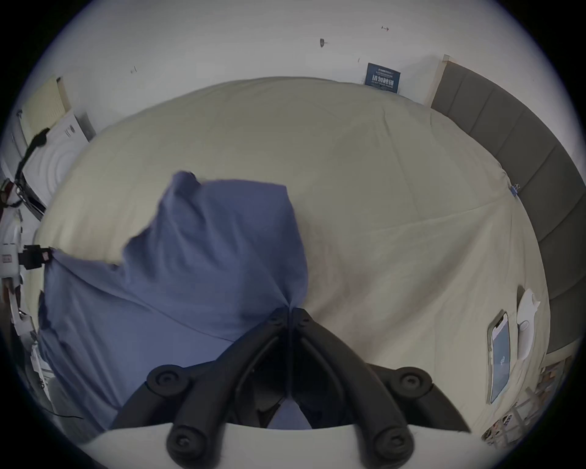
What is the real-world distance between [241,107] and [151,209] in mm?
311

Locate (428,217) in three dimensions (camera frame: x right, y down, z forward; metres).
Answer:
(0.174, -0.023, 0.178)

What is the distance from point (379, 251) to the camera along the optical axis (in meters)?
0.16

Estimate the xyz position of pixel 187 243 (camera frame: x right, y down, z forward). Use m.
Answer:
(-0.096, 0.008, 0.139)

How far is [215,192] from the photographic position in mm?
159

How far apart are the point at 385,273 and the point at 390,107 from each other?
1.695 ft

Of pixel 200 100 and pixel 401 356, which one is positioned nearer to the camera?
pixel 401 356

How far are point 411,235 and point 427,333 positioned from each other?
0.354 ft

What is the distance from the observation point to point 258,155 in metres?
0.22

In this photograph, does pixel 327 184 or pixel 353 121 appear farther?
pixel 353 121

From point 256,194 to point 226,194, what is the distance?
31 millimetres

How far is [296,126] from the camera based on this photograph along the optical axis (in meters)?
0.27

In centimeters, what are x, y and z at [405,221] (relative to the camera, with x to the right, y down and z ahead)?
(13.1, -1.5, 17.5)

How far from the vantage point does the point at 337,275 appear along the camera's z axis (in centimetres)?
14.9

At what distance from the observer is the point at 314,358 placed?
2.49 inches

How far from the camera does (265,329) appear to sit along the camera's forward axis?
8.0 cm

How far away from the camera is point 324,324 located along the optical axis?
0.13 m

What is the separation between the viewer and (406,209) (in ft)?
0.60

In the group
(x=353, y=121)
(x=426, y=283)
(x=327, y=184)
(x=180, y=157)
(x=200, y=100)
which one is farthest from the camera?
(x=200, y=100)

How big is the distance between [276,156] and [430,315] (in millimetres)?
266

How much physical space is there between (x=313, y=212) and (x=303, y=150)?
4.30 inches

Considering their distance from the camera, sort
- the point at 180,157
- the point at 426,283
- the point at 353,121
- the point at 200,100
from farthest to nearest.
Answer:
the point at 200,100, the point at 353,121, the point at 180,157, the point at 426,283

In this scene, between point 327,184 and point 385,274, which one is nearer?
point 385,274
